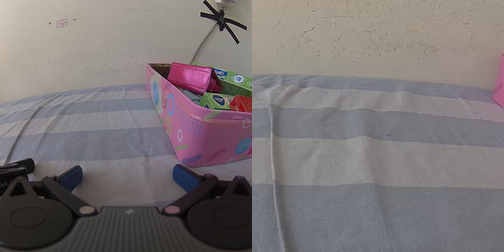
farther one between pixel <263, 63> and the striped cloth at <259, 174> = pixel <263, 63>
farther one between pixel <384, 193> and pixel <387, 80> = pixel <387, 80>
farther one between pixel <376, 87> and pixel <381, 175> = pixel <376, 87>
